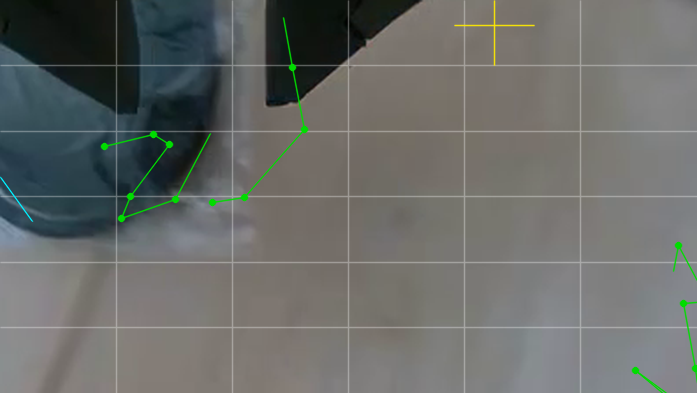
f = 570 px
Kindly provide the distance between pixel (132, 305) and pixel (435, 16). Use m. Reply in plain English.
Looks like 0.097 meters.
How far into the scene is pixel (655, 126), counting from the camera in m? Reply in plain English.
I'd say 0.126 meters.
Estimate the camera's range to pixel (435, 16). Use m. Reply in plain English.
0.134 meters.
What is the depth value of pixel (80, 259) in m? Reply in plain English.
About 0.132 meters.
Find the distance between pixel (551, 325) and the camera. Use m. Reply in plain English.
Approximately 0.122 meters.
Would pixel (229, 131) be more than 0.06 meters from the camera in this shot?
yes
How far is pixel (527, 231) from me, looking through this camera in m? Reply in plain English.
Close to 0.125 meters.
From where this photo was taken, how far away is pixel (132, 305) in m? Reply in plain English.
It's roughly 0.129 meters from the lens.
